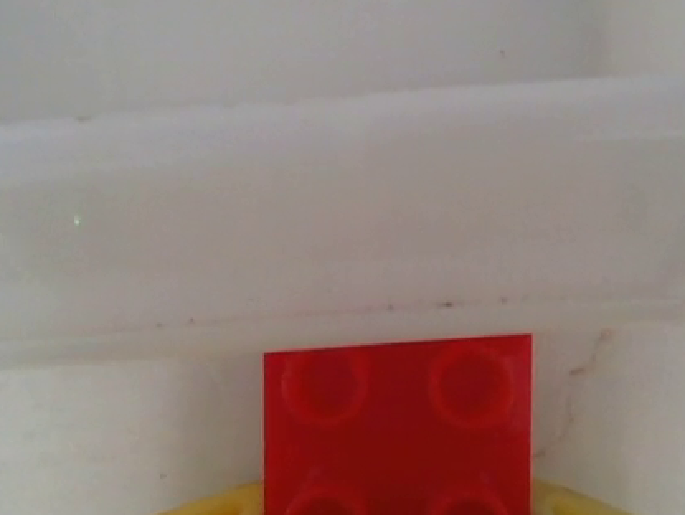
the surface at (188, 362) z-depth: 9.6 centimetres
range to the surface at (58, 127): 9.6 centimetres
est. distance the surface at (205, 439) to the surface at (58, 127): 5.0 centimetres
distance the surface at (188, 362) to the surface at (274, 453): 2.6 centimetres
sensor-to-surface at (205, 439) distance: 9.5 centimetres
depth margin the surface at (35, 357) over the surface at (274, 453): 2.3 centimetres
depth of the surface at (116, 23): 9.5 centimetres
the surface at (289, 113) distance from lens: 9.4 centimetres
